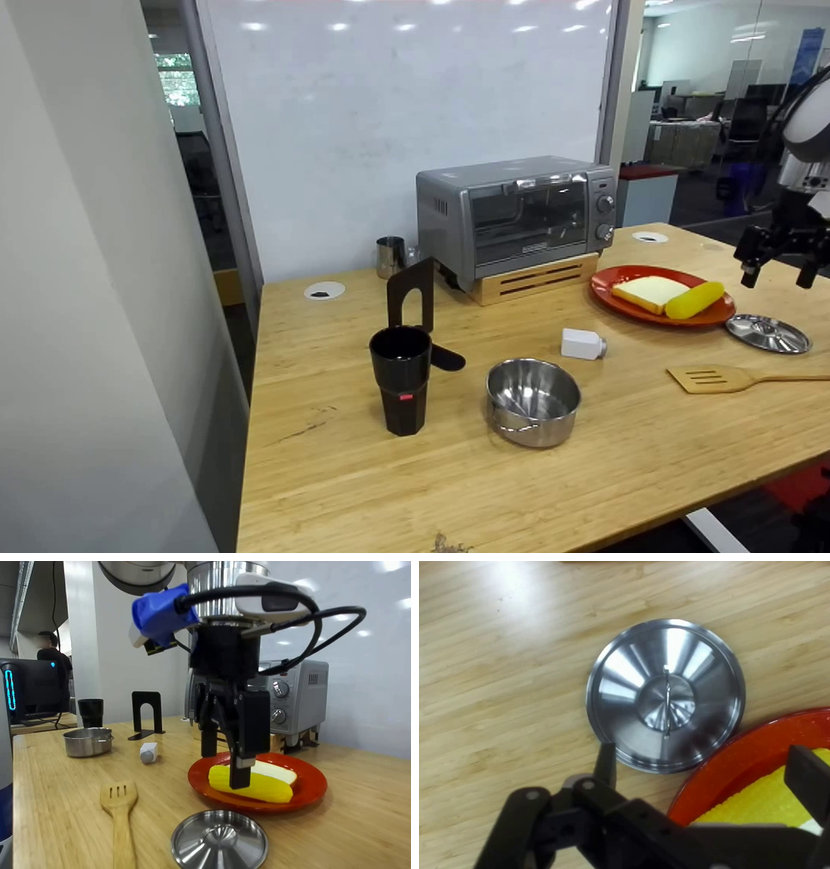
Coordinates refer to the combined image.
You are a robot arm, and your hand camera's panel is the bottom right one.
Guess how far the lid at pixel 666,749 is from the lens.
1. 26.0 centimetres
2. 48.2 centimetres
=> 1
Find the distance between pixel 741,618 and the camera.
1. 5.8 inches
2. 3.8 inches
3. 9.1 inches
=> 3
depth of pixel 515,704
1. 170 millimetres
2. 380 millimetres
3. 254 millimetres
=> 3
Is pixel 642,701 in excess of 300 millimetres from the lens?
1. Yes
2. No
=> 2
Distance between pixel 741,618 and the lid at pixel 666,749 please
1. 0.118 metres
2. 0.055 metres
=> 1
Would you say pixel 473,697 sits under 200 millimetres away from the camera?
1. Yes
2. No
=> 2
